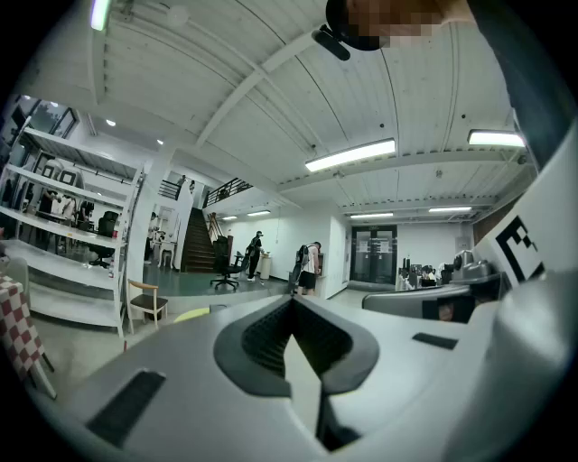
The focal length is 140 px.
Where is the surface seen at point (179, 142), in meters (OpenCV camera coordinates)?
(-1.664, -1.327, 1.499)

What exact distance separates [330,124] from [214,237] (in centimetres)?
502.4

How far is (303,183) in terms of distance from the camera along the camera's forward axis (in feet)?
8.95

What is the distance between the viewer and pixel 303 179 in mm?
2752

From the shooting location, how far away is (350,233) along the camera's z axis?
5.38 metres

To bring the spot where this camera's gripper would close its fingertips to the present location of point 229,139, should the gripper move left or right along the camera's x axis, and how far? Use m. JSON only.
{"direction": "left", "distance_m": 0.953}

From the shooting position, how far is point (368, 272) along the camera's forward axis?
15.886ft

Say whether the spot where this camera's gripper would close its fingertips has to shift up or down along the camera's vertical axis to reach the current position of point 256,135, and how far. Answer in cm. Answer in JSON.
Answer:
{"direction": "up", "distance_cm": 144.8}

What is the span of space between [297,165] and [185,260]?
355.1 centimetres

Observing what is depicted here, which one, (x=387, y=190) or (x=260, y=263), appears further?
(x=260, y=263)

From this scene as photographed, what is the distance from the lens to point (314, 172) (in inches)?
100.67

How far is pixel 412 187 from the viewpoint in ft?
7.71

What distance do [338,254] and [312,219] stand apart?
4.379ft

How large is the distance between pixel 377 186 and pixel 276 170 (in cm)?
221.1

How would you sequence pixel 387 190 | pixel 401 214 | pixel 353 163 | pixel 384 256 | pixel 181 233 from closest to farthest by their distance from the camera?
pixel 353 163, pixel 387 190, pixel 181 233, pixel 401 214, pixel 384 256

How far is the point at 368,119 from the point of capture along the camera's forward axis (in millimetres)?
1236

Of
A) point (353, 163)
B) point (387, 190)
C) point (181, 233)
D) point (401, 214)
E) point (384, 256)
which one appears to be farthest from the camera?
point (384, 256)

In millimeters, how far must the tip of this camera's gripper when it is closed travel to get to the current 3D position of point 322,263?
3513

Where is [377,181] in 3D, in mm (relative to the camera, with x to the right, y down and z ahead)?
(1854, -1017, 2492)

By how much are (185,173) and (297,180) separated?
5550 mm

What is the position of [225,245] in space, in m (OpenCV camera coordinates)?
(-1.465, 0.363, 2.912)

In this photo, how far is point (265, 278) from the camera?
403.7 cm

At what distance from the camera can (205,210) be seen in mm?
5635

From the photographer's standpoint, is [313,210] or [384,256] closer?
[313,210]

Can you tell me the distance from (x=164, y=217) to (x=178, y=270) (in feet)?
11.13

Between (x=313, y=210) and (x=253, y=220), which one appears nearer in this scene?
(x=313, y=210)

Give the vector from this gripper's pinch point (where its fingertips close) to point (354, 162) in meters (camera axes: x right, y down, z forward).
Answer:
(1.109, -1.219, 1.980)
